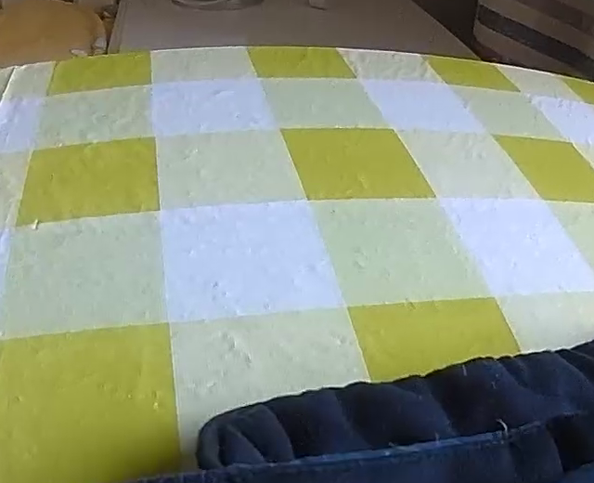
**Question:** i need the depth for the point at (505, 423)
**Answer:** ~5.6 in.

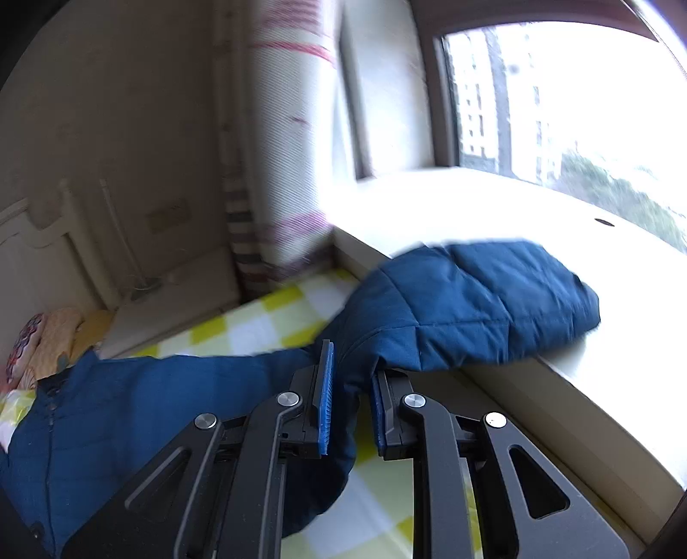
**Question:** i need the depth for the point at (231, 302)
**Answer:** ~25.6 in.

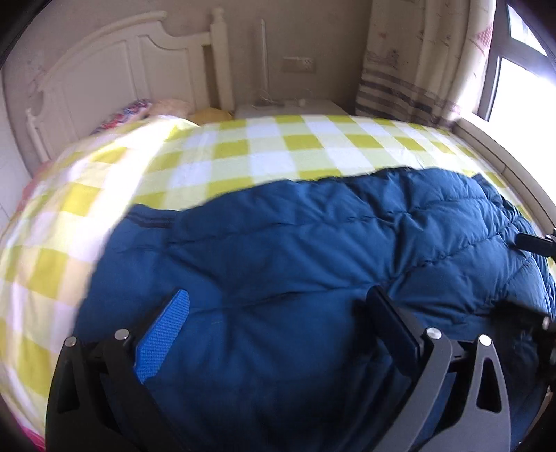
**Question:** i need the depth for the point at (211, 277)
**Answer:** ~4.9 in.

